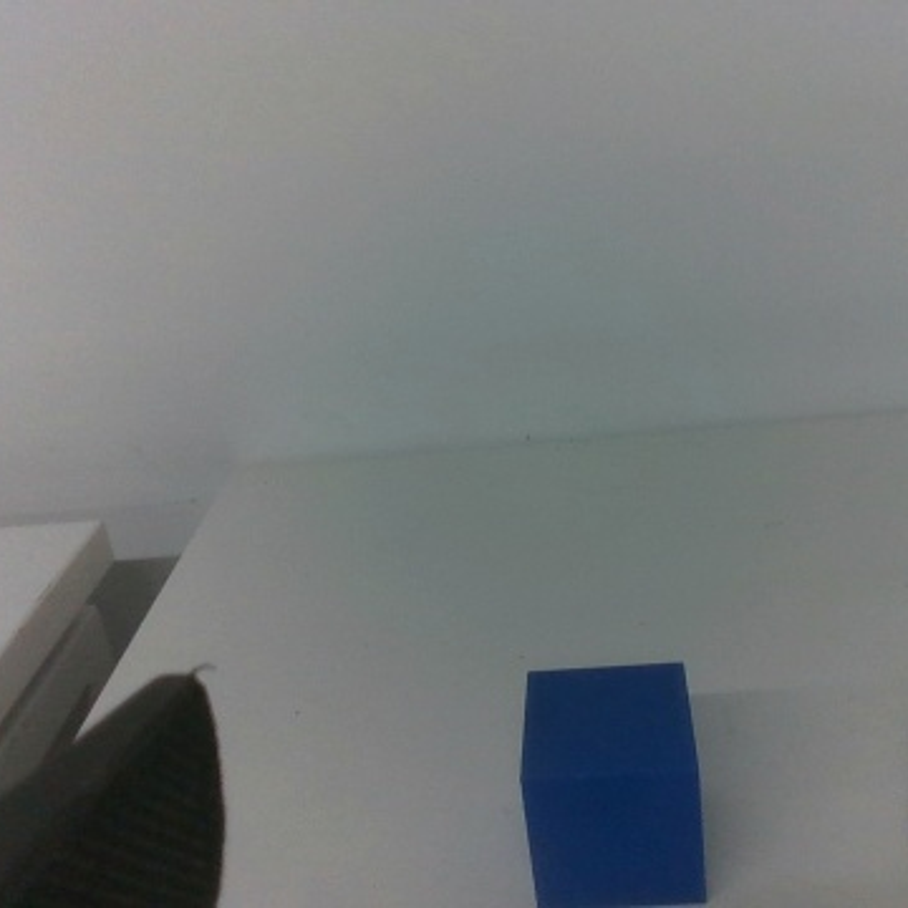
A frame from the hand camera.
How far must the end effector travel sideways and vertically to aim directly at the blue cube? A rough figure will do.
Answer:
right: 2 cm, down: 12 cm
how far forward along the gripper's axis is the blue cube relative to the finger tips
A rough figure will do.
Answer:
16 cm
